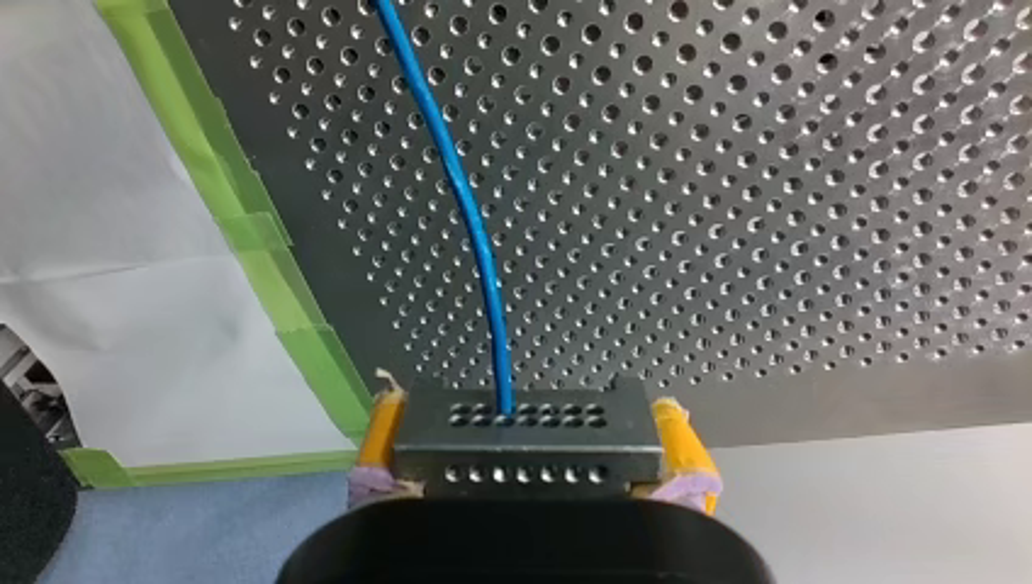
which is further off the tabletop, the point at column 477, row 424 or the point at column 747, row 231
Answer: It's the point at column 477, row 424.
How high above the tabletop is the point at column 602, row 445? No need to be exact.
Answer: Its height is 10 inches.
